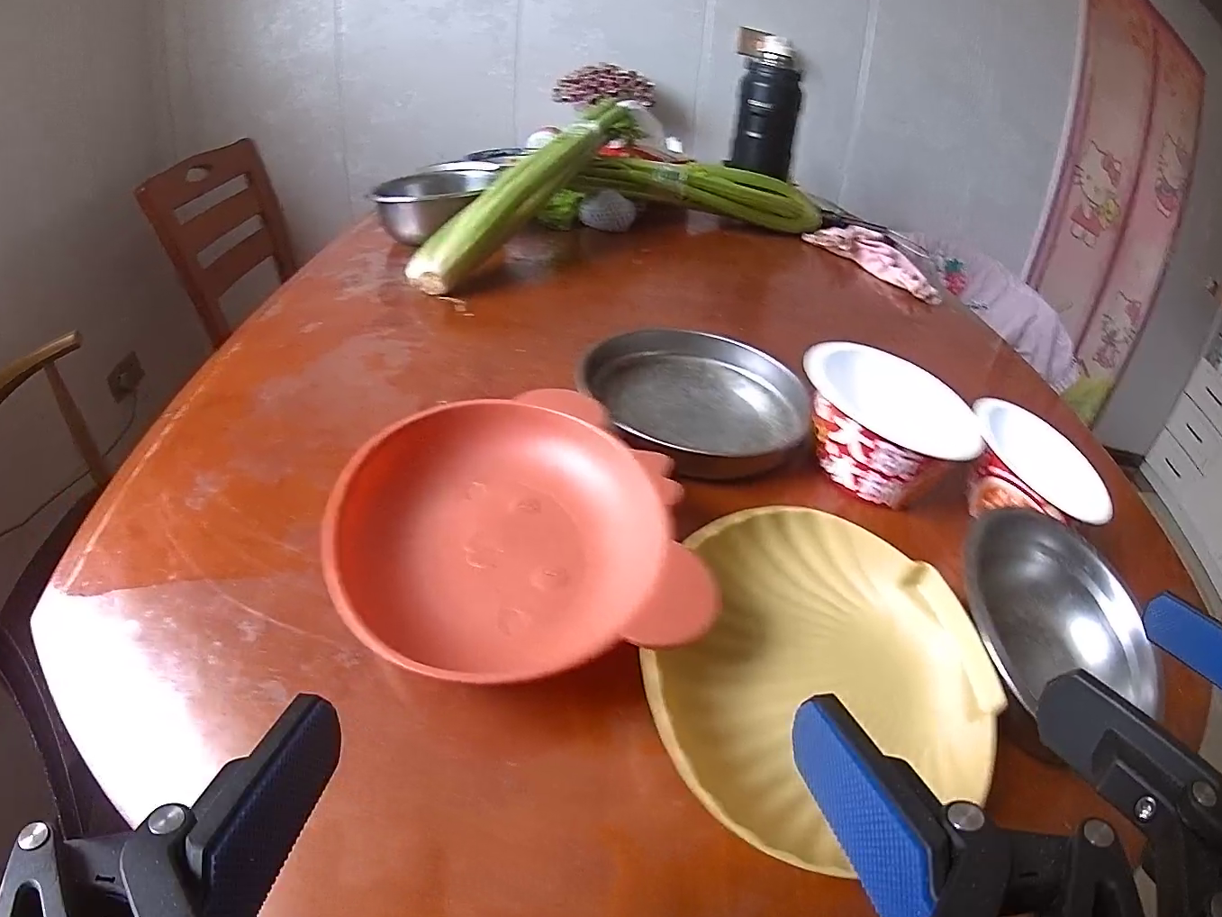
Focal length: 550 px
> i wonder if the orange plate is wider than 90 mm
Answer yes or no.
yes
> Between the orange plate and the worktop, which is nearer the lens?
the worktop
